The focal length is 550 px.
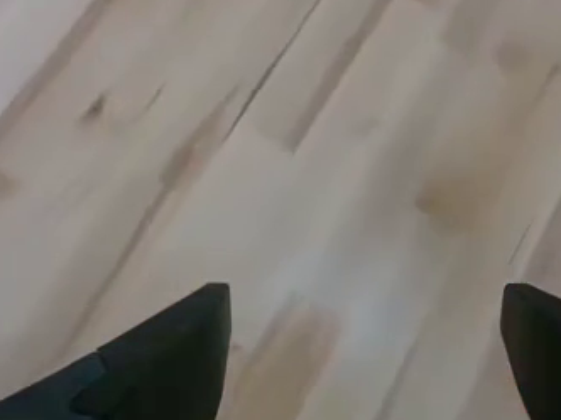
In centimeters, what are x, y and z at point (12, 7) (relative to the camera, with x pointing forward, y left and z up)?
(38.7, 18.3, 13.9)

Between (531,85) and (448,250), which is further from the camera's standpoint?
(531,85)

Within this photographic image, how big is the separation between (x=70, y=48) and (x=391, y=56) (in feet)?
0.74

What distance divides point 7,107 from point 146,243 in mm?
130

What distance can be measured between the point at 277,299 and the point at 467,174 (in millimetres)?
160

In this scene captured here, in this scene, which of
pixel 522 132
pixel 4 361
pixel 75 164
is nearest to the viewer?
pixel 4 361

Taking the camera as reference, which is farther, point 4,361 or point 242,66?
point 242,66

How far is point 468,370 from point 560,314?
0.954ft

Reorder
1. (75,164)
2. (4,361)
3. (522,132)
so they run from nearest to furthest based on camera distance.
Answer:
1. (4,361)
2. (75,164)
3. (522,132)

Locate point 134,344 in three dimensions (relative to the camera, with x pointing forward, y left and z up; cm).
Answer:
(7.9, 2.0, -1.9)

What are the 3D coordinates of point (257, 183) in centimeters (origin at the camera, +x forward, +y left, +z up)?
(37.1, 1.5, 1.8)

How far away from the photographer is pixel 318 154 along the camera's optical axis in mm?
378

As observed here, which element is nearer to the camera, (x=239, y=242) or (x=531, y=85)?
(x=239, y=242)

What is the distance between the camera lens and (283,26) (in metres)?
0.40

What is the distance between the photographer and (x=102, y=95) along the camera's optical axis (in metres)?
0.38

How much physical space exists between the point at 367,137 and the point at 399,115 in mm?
30

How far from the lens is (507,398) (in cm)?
34.9

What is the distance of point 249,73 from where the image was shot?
38.7 cm

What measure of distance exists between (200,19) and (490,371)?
0.32m

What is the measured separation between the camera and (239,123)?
1.243 feet

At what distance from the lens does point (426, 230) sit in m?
0.37

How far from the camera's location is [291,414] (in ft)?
1.12

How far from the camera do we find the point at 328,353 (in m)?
0.35
